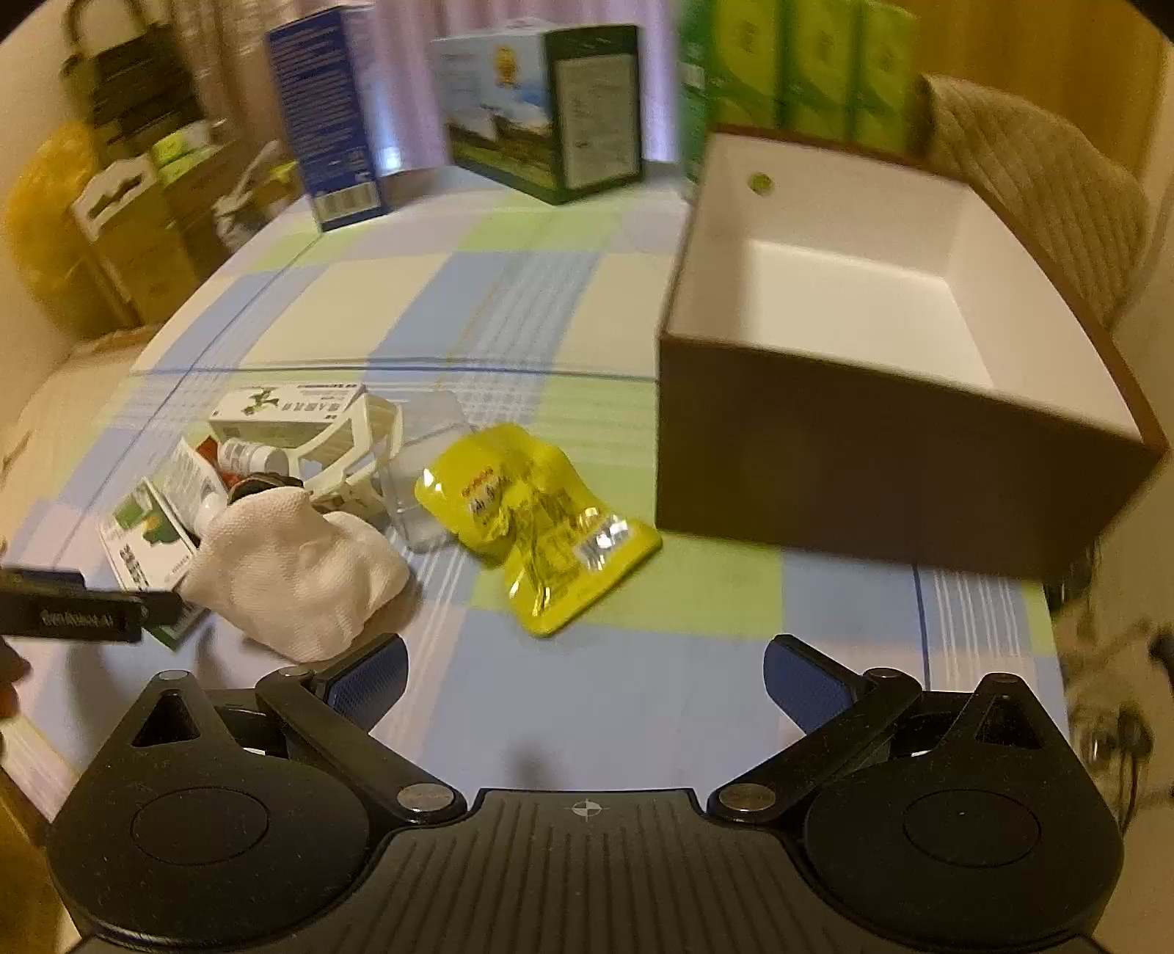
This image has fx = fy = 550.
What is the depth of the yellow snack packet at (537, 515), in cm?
27.6
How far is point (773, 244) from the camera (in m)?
0.453
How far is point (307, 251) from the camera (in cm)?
53.5
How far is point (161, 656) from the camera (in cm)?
24.0
